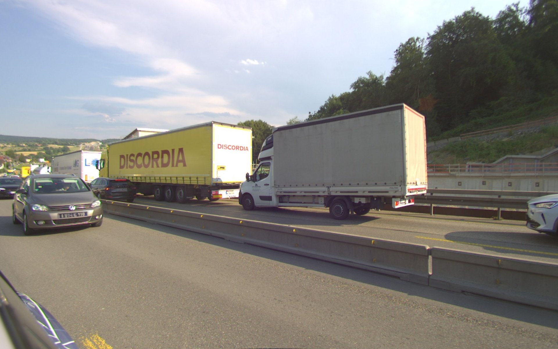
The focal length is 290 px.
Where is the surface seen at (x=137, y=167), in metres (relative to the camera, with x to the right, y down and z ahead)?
(-8.96, -0.37, 18.99)

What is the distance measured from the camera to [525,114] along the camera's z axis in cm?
5501

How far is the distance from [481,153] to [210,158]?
4606 cm

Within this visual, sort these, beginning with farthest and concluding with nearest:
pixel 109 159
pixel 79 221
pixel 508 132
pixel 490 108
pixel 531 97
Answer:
pixel 490 108, pixel 531 97, pixel 508 132, pixel 109 159, pixel 79 221

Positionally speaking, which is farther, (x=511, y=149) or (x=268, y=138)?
(x=511, y=149)

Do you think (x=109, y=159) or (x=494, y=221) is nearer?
(x=494, y=221)

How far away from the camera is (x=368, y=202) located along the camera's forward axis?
9.24 meters

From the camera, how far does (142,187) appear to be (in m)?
20.1

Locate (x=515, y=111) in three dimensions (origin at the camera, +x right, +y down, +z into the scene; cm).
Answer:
(4618, -1154, 5569)

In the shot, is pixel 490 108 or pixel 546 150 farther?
pixel 490 108

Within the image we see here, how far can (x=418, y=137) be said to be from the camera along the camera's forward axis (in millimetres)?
9365

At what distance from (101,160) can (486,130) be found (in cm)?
6549

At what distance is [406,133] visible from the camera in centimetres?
829

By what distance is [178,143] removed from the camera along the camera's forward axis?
15.6 meters

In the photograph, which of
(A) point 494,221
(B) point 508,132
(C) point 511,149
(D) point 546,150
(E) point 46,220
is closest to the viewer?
(E) point 46,220

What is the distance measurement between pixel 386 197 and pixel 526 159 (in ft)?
132

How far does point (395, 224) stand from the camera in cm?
868

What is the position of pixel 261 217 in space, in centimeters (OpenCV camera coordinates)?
(-47, 155, 1042)

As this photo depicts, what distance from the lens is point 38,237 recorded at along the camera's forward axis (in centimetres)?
731

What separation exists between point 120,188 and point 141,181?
10.8ft

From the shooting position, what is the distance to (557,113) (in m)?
50.5

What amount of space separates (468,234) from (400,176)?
7.03 feet

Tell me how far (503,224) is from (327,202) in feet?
17.6
